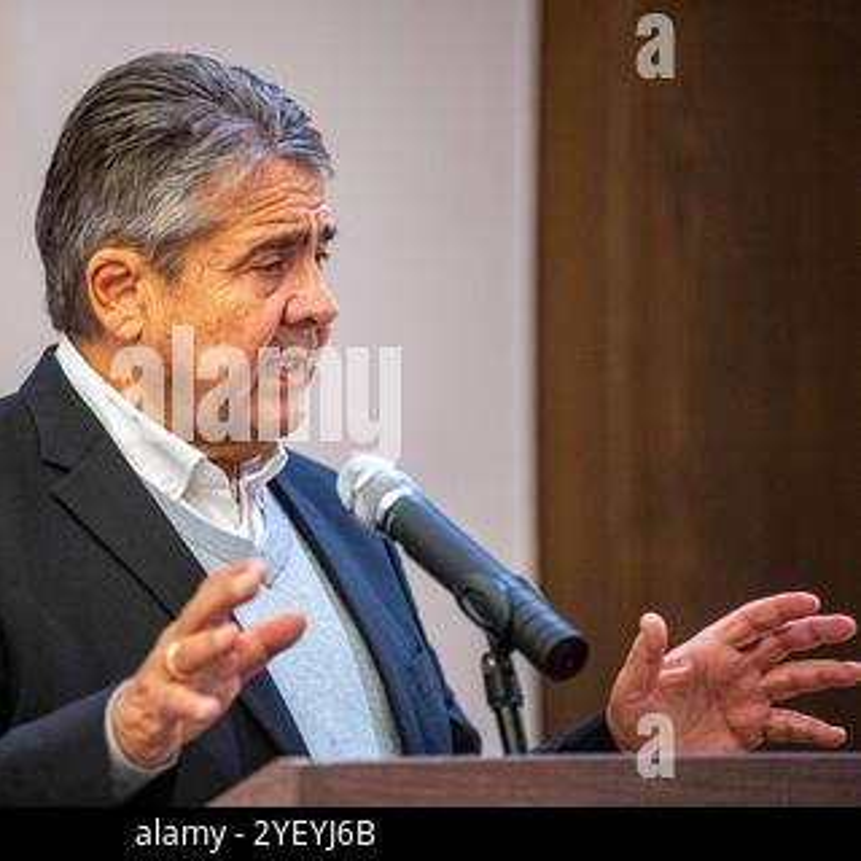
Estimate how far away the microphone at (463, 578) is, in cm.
342.8
